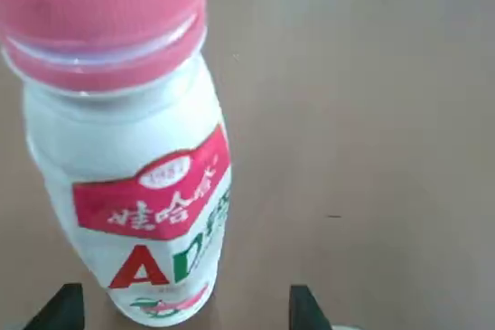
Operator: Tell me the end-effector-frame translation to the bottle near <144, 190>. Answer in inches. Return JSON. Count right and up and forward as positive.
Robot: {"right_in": -0.2, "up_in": 2.2, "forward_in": -2.6}
